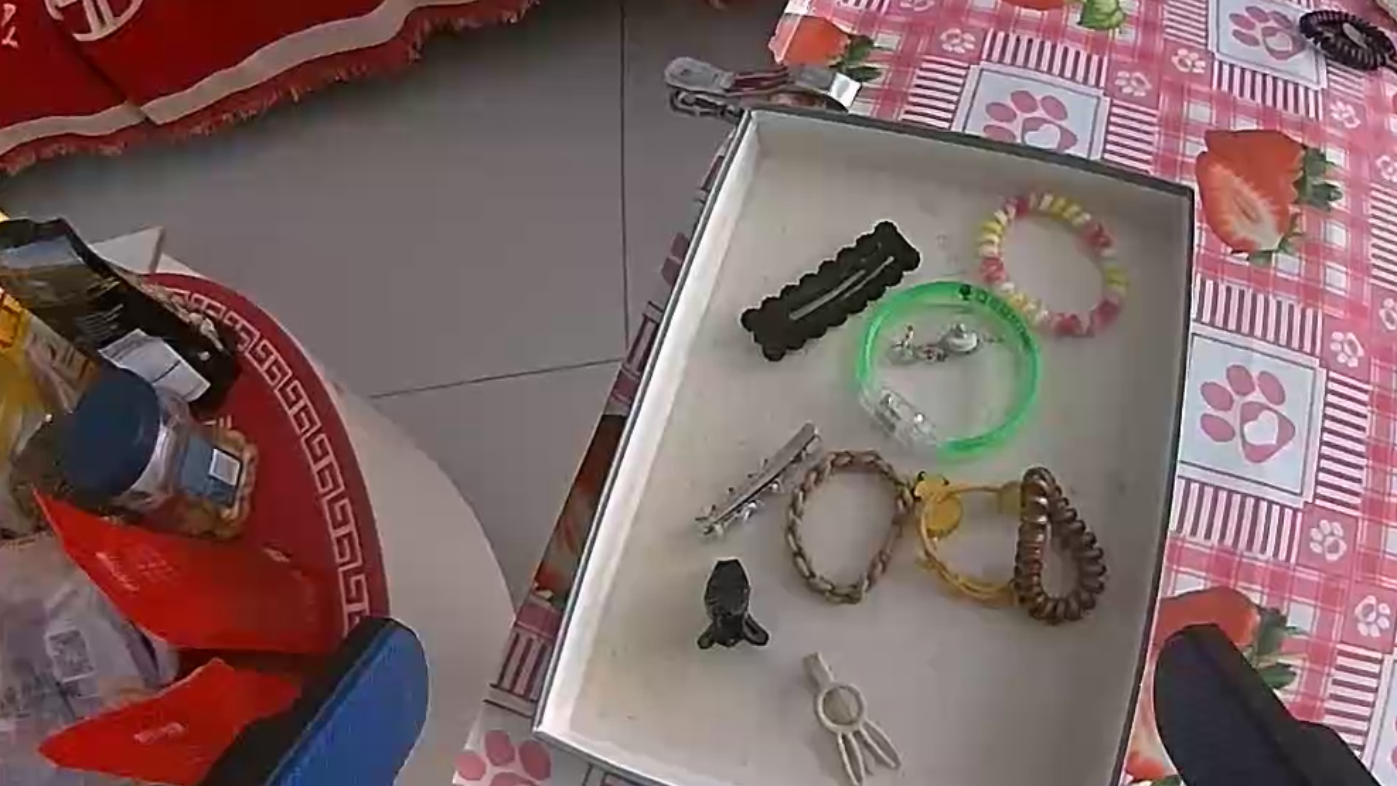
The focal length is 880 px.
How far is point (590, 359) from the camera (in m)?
0.993
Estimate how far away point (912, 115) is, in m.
0.430
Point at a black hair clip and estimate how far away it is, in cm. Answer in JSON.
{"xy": [831, 289], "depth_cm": 38.2}
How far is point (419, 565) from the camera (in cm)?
62.6
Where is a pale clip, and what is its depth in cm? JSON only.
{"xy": [849, 718], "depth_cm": 31.6}
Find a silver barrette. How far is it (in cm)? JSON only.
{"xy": [757, 480], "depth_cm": 35.0}
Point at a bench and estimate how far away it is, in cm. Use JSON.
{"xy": [1274, 400], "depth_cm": 35.2}
